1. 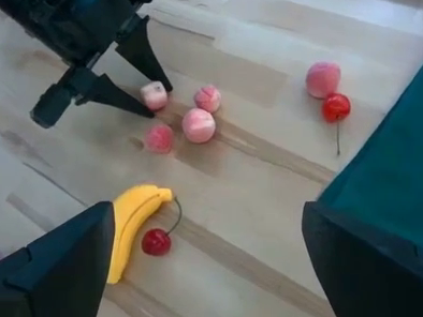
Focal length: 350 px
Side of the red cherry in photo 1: right.
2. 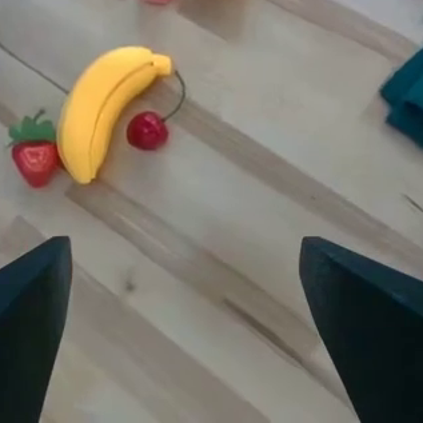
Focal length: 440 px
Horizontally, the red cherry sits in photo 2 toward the left.
